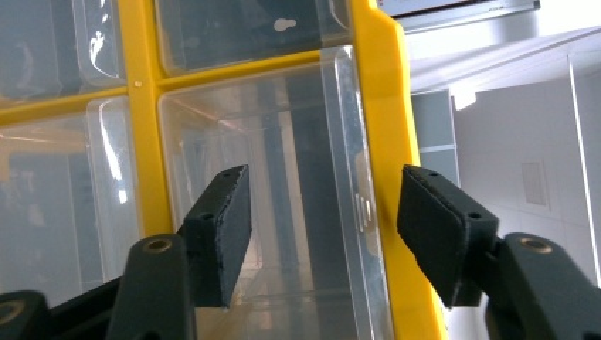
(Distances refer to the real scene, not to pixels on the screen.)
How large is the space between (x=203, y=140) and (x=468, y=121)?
2.35 m

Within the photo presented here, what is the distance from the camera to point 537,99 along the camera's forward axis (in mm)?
1732

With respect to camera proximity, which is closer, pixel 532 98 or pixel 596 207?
pixel 596 207

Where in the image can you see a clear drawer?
(284,199)

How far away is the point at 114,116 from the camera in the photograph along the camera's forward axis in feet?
0.42

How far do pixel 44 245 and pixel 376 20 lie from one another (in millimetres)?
175

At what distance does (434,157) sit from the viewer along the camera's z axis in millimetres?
1954

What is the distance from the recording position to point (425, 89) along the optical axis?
6.077ft

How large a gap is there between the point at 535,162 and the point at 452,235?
2230 millimetres

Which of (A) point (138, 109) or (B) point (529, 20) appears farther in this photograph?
(B) point (529, 20)

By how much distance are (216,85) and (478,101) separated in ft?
7.59

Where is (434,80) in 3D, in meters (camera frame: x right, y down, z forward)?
(0.726, -0.485, 1.654)

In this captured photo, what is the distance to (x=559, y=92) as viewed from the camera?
161.9 cm

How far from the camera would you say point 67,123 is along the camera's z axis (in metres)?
0.14

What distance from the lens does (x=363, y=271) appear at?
0.11 metres

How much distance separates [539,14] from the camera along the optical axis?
3.880 ft

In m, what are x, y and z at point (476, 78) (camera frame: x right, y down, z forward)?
(0.980, -0.505, 1.694)

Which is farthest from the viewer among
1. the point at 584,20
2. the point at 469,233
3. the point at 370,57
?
the point at 584,20
